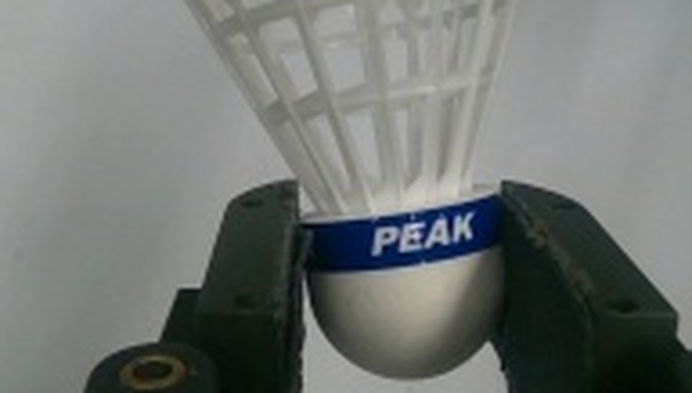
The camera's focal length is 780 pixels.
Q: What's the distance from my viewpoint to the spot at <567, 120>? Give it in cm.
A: Approx. 26.2 centimetres
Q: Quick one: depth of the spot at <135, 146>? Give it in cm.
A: Approx. 25.2 centimetres
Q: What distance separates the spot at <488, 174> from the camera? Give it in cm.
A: Approx. 25.4 centimetres
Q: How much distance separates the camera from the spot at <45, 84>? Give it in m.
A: Approx. 0.258 metres
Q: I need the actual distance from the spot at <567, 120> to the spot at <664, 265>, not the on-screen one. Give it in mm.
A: Approx. 56 millimetres
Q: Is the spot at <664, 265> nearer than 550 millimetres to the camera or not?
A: Yes
